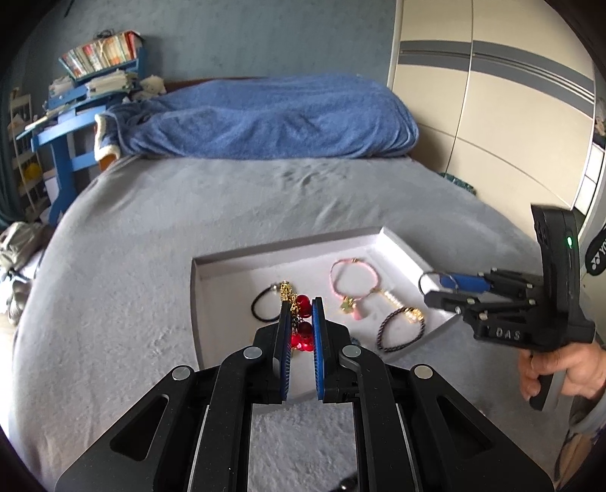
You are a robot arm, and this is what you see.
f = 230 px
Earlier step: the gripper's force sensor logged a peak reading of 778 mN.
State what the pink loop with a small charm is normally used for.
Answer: It is normally worn around the wrist as jewellery.
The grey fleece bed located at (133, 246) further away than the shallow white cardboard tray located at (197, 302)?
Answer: yes
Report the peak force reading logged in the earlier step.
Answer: 778 mN
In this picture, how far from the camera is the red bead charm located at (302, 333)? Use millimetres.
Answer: approx. 118 mm
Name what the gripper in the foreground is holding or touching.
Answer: A bracelet with red beads
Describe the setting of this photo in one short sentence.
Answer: It is a bedroom with a large bed in the middle.
